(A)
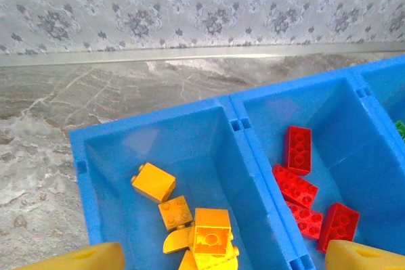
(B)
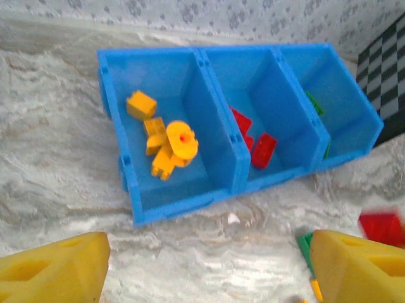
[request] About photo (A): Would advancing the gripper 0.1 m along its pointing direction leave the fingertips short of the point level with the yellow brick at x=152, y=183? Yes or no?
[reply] yes
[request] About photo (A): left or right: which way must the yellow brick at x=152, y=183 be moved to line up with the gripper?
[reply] right
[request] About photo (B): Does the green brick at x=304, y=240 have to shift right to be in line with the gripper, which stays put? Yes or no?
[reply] no
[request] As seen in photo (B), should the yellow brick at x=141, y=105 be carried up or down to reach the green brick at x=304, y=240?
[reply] down
